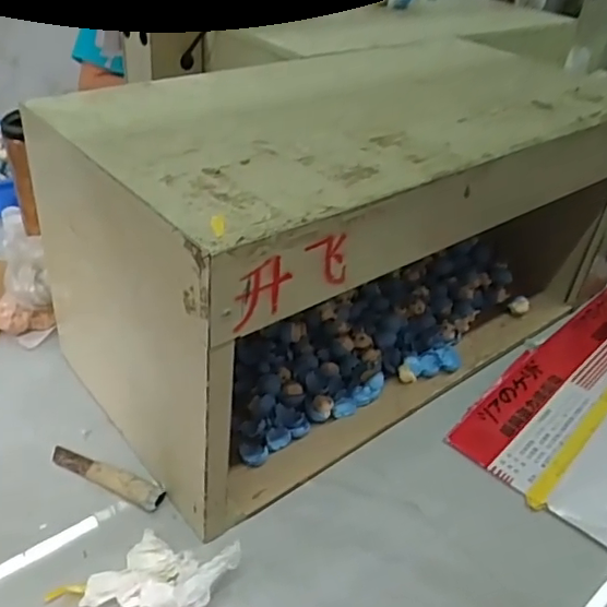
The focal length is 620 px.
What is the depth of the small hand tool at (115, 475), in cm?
56.1
